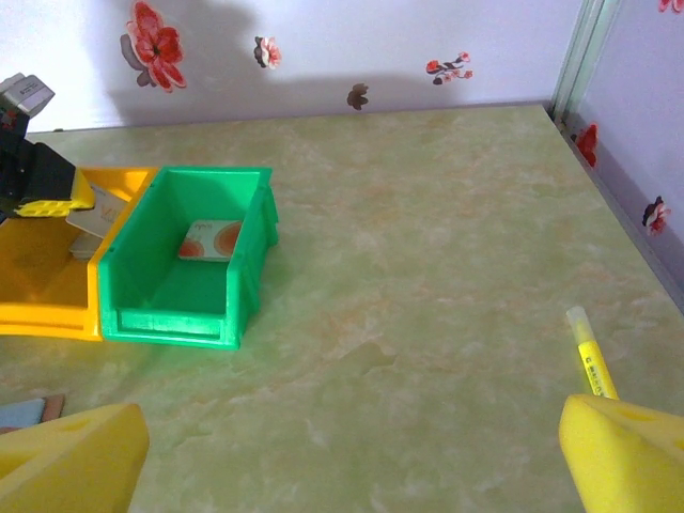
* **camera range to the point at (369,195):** 20.1 in
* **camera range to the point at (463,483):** 11.4 in
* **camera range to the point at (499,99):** 25.4 in
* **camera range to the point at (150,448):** 12.5 in
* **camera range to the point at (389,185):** 20.5 in
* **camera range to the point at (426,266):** 16.8 in
